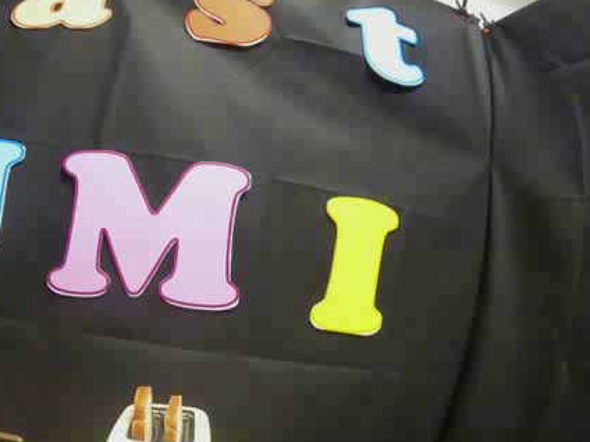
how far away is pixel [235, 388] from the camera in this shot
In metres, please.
0.756 m from the camera.
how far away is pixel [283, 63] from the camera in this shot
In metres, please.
0.951 m from the camera.
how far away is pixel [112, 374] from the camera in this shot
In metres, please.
0.703 m from the camera.
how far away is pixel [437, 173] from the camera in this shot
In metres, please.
0.998 m from the camera.
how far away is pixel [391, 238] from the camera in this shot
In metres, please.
0.920 m from the camera.
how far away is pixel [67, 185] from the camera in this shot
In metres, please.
0.761 m from the camera.
